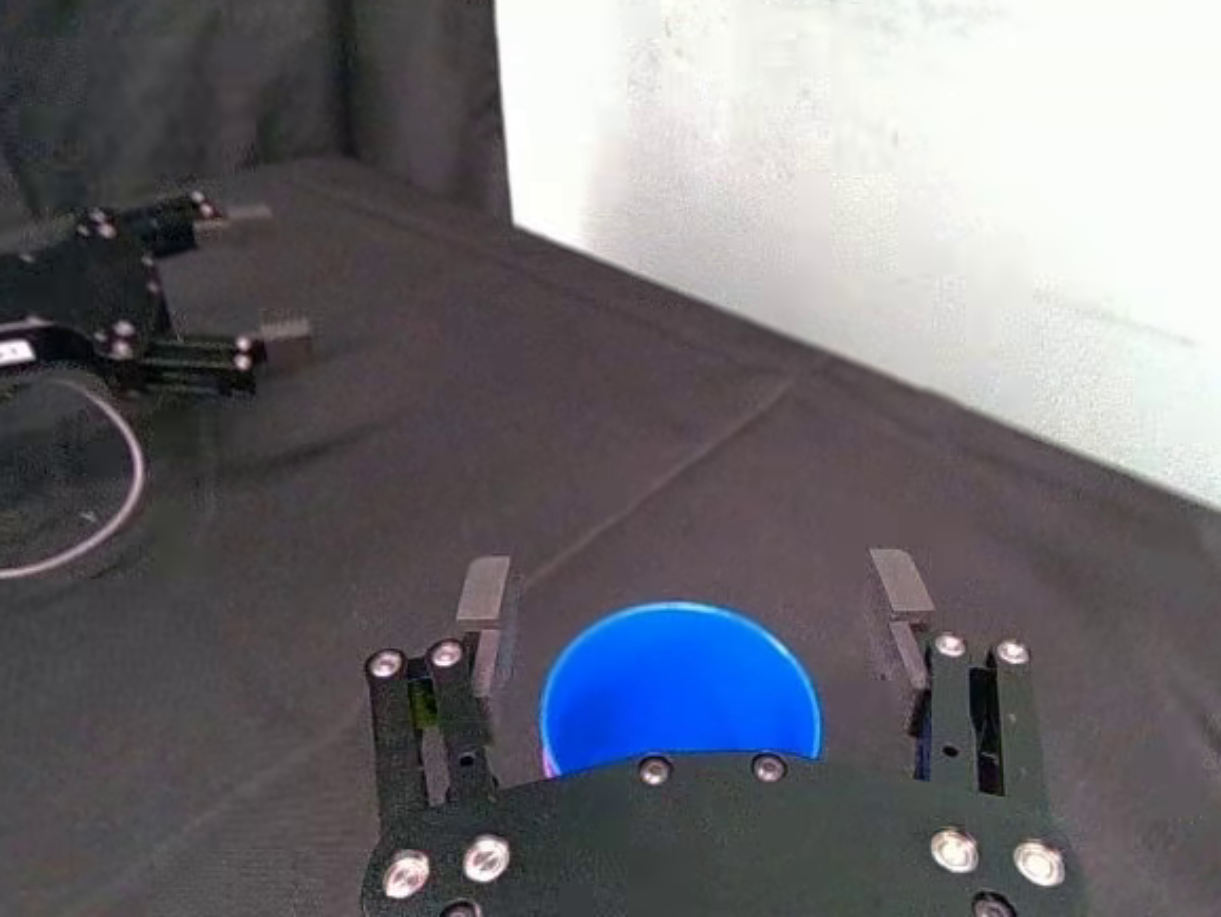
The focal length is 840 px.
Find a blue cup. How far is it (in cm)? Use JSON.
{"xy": [658, 675], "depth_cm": 22.1}
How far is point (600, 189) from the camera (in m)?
0.969
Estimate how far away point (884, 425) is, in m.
0.433
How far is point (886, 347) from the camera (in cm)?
78.3
